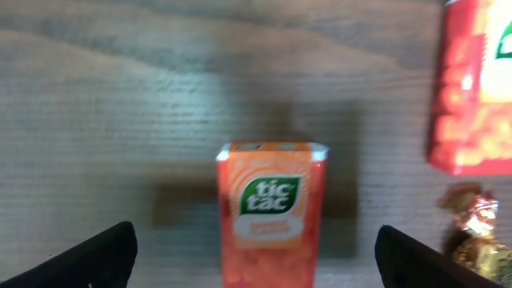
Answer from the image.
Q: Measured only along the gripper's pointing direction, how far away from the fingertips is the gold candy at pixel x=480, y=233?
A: 1.1 centimetres
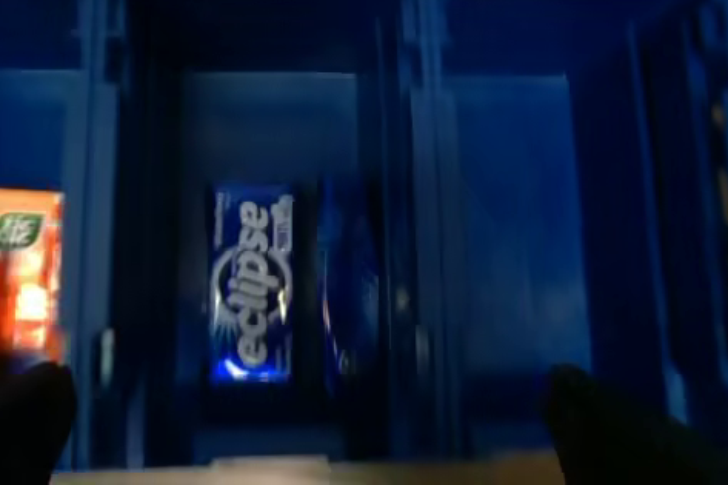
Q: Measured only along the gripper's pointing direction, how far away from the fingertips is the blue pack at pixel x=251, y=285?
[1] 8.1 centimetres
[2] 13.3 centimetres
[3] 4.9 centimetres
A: [1] 8.1 centimetres
